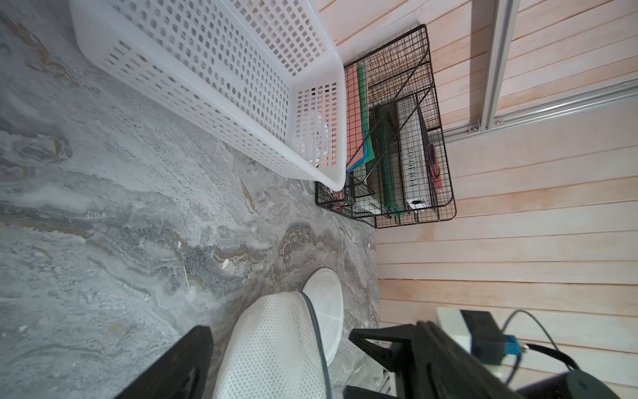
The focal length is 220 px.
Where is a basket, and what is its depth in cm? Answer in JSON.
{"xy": [397, 190], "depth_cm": 57.6}
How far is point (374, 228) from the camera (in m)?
0.80
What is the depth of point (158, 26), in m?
0.24
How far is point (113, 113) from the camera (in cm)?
20.4
